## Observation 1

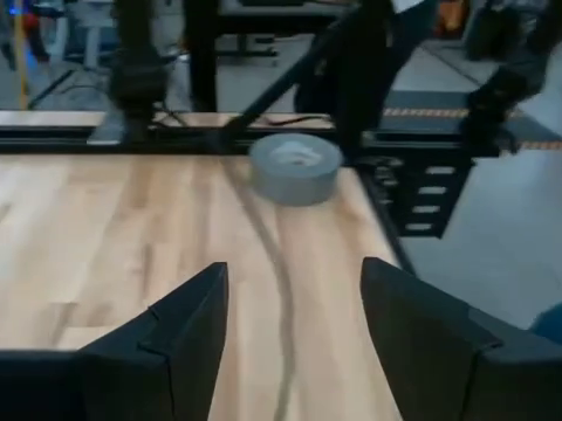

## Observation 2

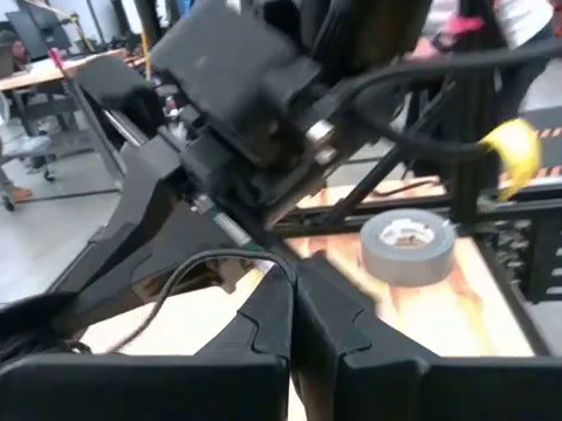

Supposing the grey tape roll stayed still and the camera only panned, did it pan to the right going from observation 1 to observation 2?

no

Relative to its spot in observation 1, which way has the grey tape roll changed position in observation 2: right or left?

right

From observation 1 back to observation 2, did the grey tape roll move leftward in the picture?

no

